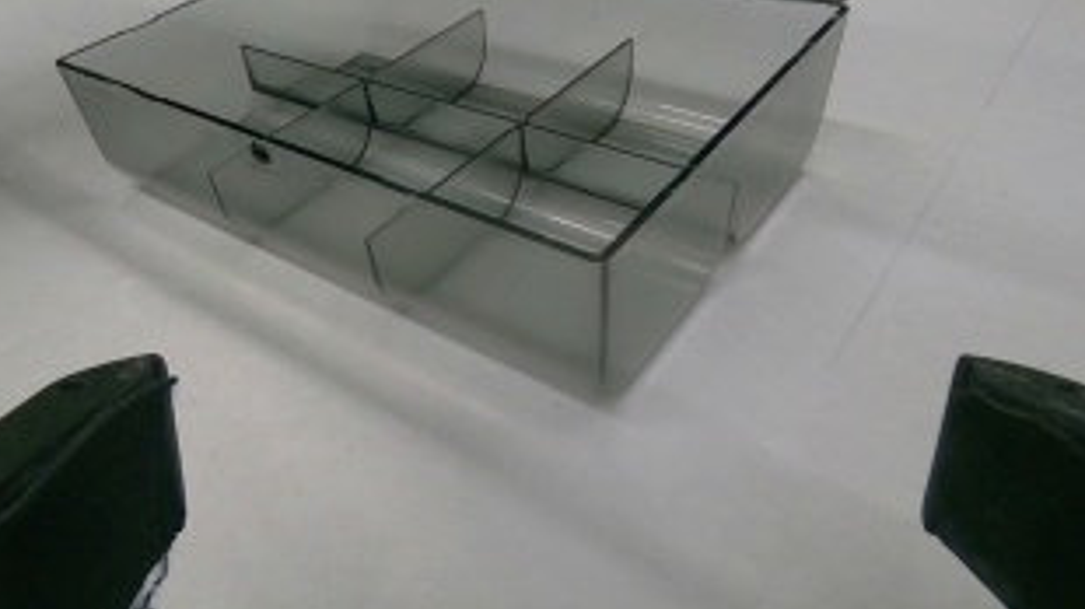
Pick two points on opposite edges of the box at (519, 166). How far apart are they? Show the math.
True size ≈ 19.8 cm
Opposite edges: (117, 166), (799, 166)
Size in pixels = 799 - 117 = 682 px
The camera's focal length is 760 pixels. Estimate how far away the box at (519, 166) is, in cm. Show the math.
Distance = focal length · true size / size in pixels = 760 · 19.8 / 682 = 22.1 cm
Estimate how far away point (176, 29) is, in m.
0.238
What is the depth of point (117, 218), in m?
0.236
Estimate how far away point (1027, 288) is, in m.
0.177
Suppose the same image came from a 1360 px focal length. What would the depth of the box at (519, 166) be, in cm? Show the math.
Distance = focal length · true size / size in pixels = 1360 · 19.8 / 682 = 39.5 cm
